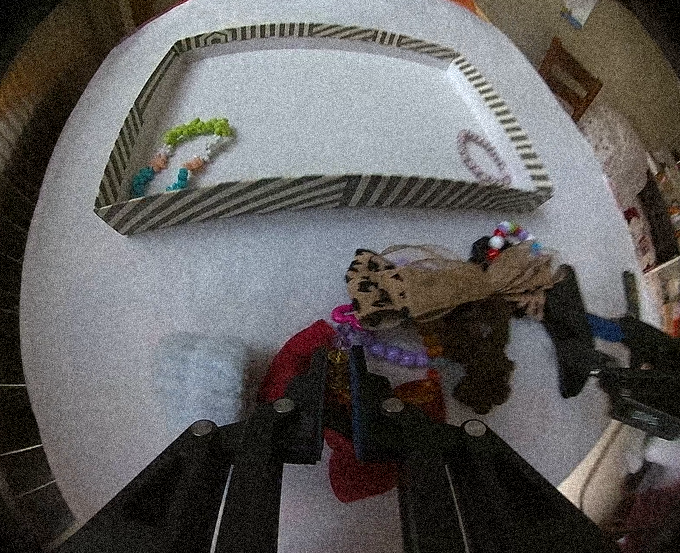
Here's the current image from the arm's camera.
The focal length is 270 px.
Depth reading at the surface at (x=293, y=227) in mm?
The surface at (x=293, y=227) is at a depth of 152 millimetres.

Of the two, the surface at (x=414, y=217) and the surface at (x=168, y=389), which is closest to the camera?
Of the surface at (x=414, y=217) and the surface at (x=168, y=389), the one in front from the camera's view is the surface at (x=168, y=389).

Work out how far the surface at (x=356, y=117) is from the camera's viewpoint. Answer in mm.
From the viewpoint of this photo, the surface at (x=356, y=117) is 187 millimetres away.

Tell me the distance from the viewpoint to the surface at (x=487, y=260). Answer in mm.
Relative to the camera, the surface at (x=487, y=260) sits at a depth of 156 millimetres.

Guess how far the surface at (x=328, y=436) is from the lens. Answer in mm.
The camera depth at the surface at (x=328, y=436) is 112 millimetres.

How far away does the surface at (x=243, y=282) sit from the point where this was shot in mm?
From where the picture was taken, the surface at (x=243, y=282) is about 138 millimetres away.

